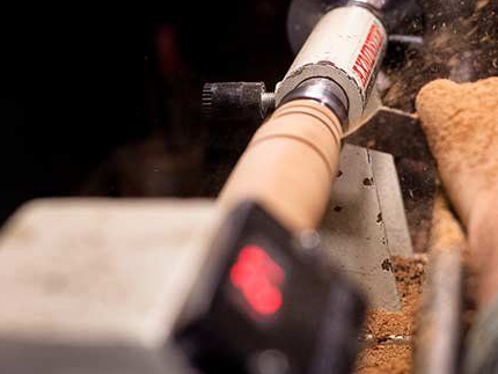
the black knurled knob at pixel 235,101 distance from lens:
23 inches
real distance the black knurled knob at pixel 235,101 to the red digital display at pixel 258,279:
12 inches
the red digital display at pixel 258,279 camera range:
11 inches
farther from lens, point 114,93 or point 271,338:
point 114,93
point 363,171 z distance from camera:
26 inches
